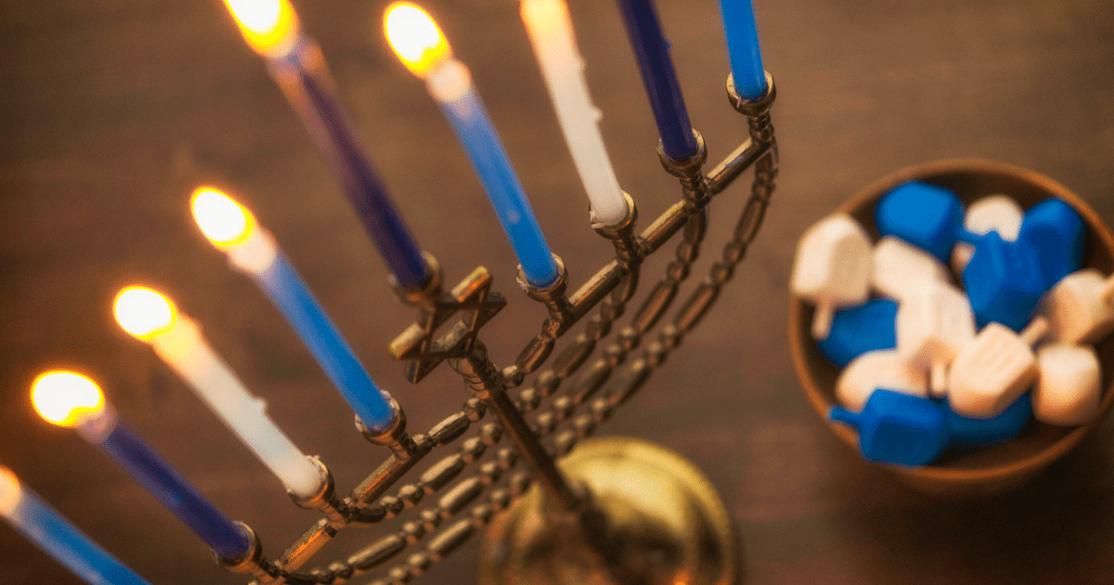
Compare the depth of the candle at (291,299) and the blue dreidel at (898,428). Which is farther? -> The farther one is the blue dreidel.
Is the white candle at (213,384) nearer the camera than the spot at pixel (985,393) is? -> Yes.
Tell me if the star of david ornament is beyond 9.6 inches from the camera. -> Yes.
